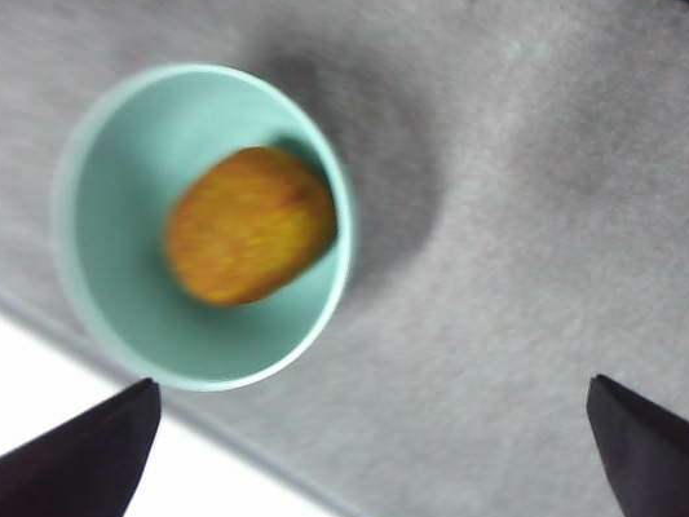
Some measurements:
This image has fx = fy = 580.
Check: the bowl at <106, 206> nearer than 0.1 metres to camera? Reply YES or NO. NO
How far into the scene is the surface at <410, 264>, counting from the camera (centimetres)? 24.9 centimetres
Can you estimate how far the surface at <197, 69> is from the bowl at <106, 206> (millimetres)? 75 millimetres
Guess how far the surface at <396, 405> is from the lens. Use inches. 10.2 inches
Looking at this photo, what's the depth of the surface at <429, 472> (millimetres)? 258 millimetres
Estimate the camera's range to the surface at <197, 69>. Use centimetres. 21.2 centimetres
